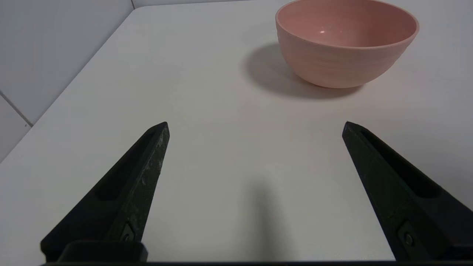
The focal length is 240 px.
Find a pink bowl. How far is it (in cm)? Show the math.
Position in the image: (345, 55)
Edge pixels: (279, 44), (409, 44)
Size in pixels = 409 − 279 = 130 px
Physical size ≈ 12.1 cm
Depth = focal length × physical size / size in pixels = 240 × 12.1 / 130 = 22.3 cm
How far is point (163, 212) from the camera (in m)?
0.189
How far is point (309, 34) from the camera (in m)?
0.323
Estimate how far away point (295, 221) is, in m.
0.178
